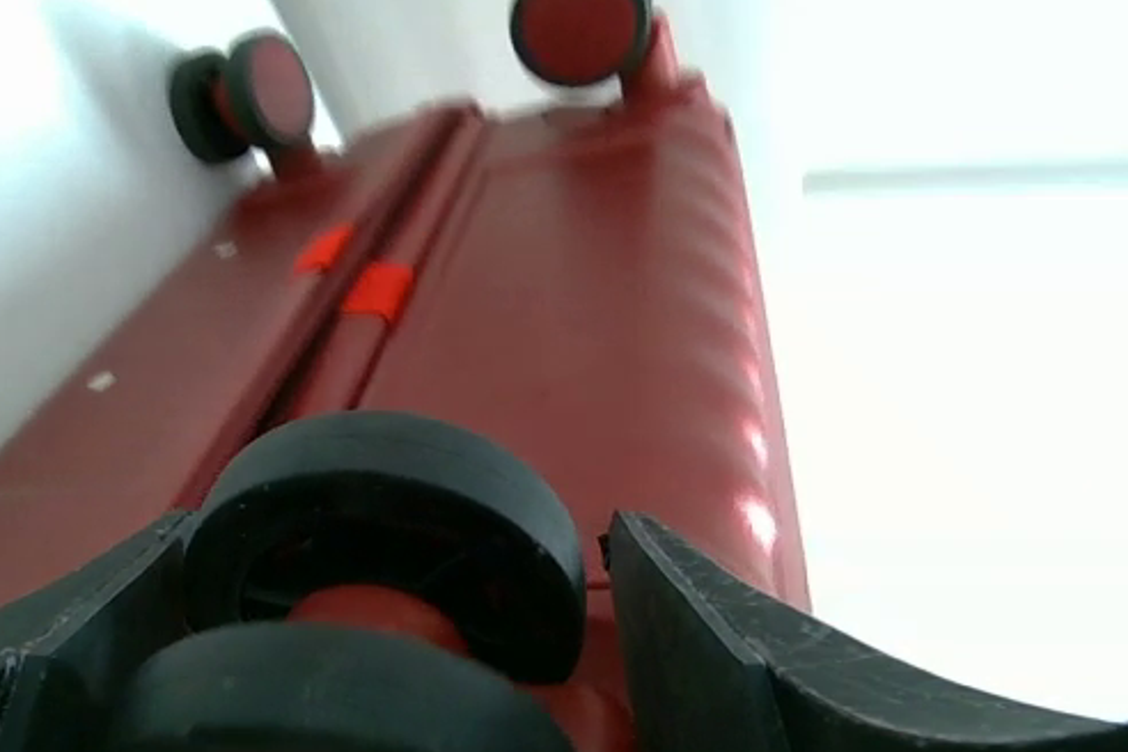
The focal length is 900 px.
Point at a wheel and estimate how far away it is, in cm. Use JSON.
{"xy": [402, 500], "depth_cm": 10.9}
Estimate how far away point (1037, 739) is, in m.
0.042
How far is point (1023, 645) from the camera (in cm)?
93.5
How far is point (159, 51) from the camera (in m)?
0.403
